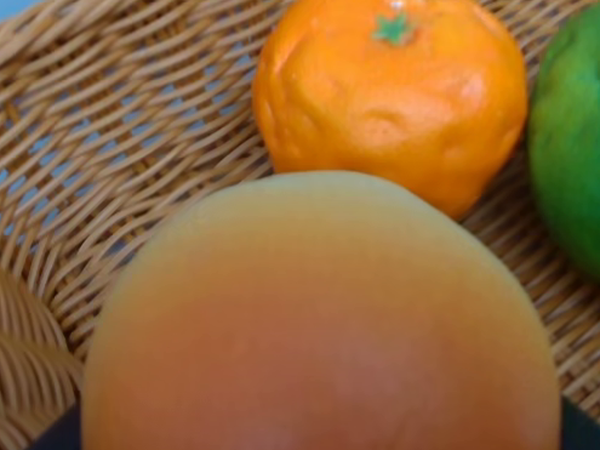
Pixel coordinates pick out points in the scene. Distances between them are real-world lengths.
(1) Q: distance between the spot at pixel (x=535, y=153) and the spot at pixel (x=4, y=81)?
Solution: It's about 14.1 cm.
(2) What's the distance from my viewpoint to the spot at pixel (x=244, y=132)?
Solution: It's 24.0 cm away.
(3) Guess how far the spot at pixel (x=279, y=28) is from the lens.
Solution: About 20.0 cm from the camera.
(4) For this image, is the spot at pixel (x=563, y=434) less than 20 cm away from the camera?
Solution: Yes
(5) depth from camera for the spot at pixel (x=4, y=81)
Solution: Roughly 19.4 cm from the viewpoint.
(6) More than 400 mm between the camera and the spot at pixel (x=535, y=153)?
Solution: No
